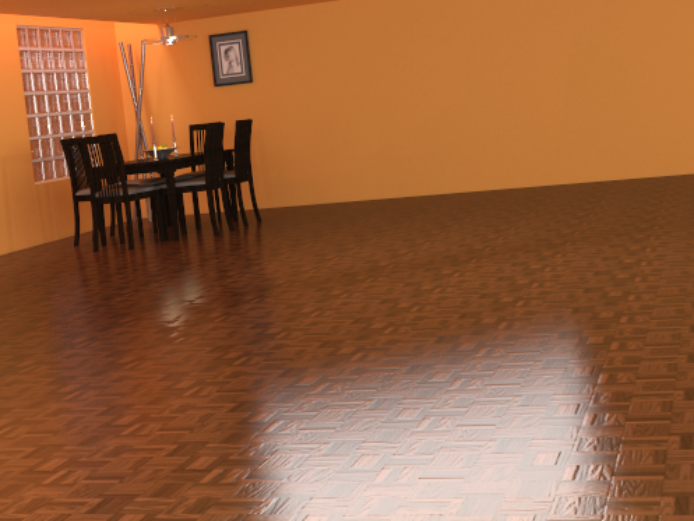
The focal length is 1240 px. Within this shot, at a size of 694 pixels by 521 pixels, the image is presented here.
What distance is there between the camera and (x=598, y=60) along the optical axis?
9.87m

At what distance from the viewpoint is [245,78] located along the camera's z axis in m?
10.7

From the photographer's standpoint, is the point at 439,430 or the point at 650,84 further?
the point at 650,84

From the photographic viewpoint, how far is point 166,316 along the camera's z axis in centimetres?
542

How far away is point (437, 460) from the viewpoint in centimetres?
290

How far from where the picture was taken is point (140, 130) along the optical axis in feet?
35.3

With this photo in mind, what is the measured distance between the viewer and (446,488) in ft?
8.85

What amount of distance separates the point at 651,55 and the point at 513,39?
1.10 metres

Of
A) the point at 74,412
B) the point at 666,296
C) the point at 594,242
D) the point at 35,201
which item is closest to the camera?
the point at 74,412

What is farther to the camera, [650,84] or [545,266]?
[650,84]

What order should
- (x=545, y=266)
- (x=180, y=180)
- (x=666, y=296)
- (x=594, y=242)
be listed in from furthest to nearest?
(x=180, y=180) > (x=594, y=242) > (x=545, y=266) > (x=666, y=296)

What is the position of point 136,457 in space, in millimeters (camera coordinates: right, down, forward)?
(-539, 501, 3189)

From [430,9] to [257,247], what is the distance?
3383mm

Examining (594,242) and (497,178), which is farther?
(497,178)

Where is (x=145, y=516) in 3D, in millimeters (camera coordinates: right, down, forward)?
(-436, 551, 2713)

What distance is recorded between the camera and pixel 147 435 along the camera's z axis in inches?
134

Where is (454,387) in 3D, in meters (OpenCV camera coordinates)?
(0.31, 0.36, 3.59)

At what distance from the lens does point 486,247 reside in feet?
21.7

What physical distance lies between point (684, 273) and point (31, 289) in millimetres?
3567

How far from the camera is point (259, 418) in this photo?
3462mm

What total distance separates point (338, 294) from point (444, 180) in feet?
16.3

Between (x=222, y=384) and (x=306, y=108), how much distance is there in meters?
6.89

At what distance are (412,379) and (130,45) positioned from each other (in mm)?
7741
